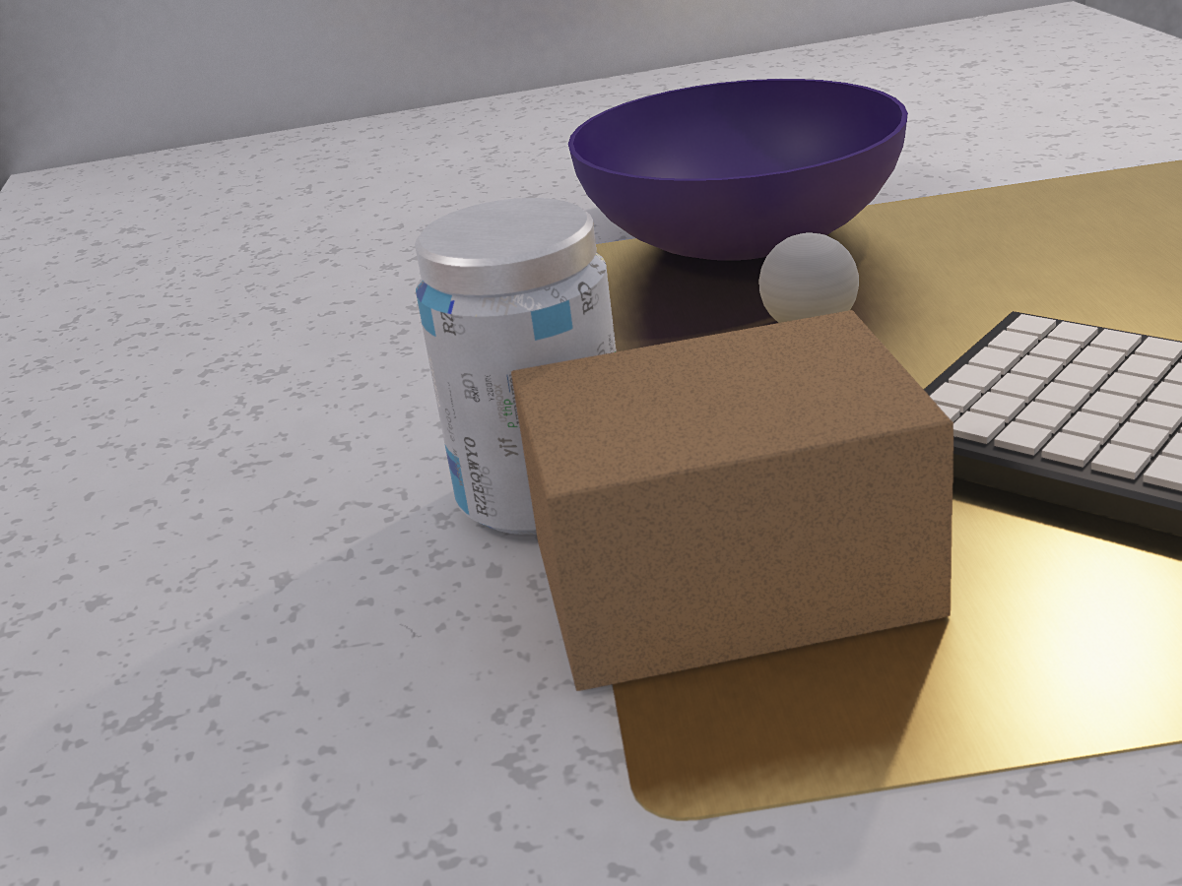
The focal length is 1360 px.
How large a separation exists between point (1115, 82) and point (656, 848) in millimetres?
789

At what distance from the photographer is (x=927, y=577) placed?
0.451 meters

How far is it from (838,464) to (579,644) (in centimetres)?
10.1

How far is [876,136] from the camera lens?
0.794m

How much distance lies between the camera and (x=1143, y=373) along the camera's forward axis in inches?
22.02

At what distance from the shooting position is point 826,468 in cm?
42.5

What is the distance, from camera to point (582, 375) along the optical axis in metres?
0.483

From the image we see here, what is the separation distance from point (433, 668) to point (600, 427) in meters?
0.104

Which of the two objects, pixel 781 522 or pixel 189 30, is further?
pixel 189 30

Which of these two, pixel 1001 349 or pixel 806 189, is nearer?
pixel 1001 349

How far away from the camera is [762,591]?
17.42 inches

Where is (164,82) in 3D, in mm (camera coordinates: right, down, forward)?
(-342, -290, 1096)

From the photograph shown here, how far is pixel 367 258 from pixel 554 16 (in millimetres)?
392

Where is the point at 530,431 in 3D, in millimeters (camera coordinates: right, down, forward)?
(-20, -4, 450)

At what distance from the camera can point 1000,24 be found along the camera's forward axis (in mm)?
1166

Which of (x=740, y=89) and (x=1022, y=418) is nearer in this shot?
(x=1022, y=418)

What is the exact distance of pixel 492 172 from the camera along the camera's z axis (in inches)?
37.89
